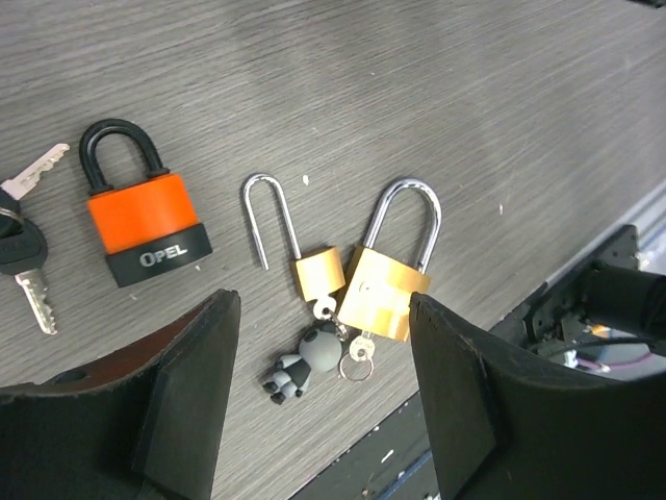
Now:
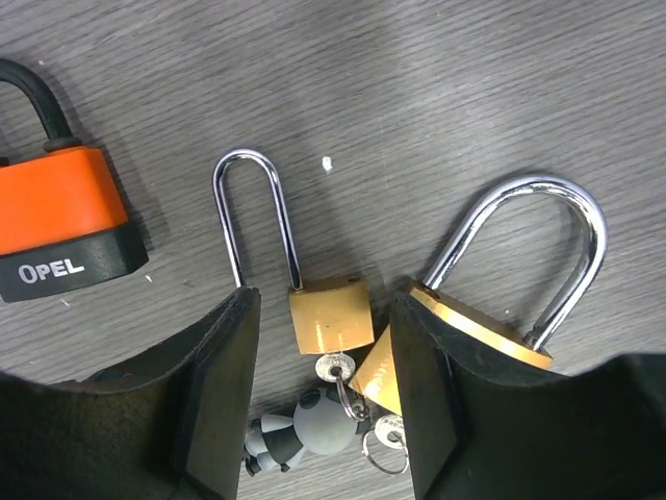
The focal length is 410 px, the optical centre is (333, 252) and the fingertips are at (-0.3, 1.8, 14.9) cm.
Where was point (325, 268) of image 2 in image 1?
[309, 244]
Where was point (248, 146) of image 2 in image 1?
[262, 171]
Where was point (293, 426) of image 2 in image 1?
[303, 358]
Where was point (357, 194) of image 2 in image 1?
[322, 196]
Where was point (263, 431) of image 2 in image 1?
[284, 367]
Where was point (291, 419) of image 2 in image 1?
[299, 355]
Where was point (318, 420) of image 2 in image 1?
[320, 347]
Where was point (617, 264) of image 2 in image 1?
[446, 224]
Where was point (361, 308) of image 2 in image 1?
[335, 264]
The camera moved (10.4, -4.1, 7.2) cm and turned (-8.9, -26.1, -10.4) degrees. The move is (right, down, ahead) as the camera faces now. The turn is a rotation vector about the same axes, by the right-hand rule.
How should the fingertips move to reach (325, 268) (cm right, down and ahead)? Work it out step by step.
Same point in image 1: (309, 244)
Lens distortion: small
Corrected for the turn = (309, 244) rotated by (8.9, 26.1, 10.4) degrees = (514, 189)
Shift in x = 514 - 325 = 189 px
Pixels from centre = 514 - 333 = 181 px
Depth = (focal length · move right - pixels from centre · move ahead) / shift = (410 · 10.4 - 181 · 7.2) / 189 = (4264 - 1303.2) / 189 = 2960.8 / 189 = 15.7 cm
Right of the camera = (x - centre x) · depth / focal length = (325 - 333) · 15.7 / 410 = -0.3 cm
Down from the camera = (y - centre y) · depth / focal length = (268 - 252) · 15.7 / 410 = 0.6 cm
Offset = (right, down, depth) - fingertips = (-0.3, 0.6, 15.7) - (-0.3, 1.8, 14.9) = (0.0, -1.2, 0.8) cm
Between the fingers? maybe
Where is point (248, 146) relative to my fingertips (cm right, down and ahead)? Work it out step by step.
Same point in image 1: (262, 171)
Lens distortion: small
Corrected for the turn = (262, 171) rotated by (8.9, 26.1, 10.4) degrees = (477, 103)
Shift in x = 477 - 248 = 229 px
Pixels from centre = 477 - 333 = 144 px
Depth = (focal length · move right - pixels from centre · move ahead) / shift = (410 · 10.4 - 144 · 7.2) / 229 = (4264 - 1036.8) / 229 = 3227.2 / 229 = 14.1 cm
Right of the camera = (x - centre x) · depth / focal length = (248 - 333) · 14.1 / 410 = -2.9 cm
Down from the camera = (y - centre y) · depth / focal length = (146 - 252) · 14.1 / 410 = -3.6 cm
Offset = (right, down, depth) - fingertips = (-2.9, -3.6, 14.1) - (-0.3, 1.8, 14.9) = (-2.6, -5.4, -0.8) cm
Between the fingers? no
